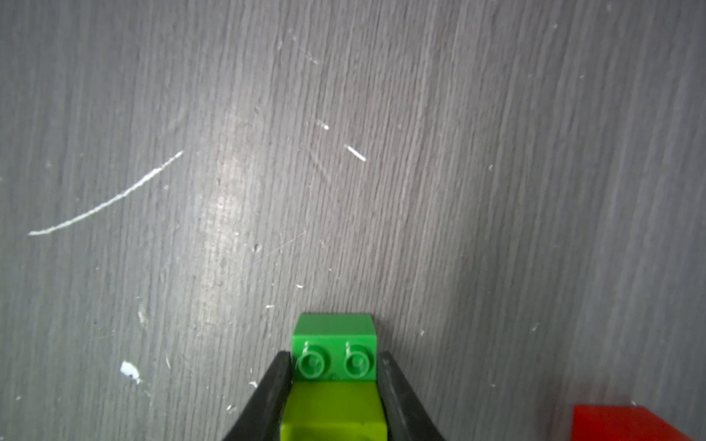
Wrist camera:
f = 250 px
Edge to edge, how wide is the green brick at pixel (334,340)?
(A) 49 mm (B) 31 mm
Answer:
B
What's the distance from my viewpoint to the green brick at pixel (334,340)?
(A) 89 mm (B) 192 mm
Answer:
A
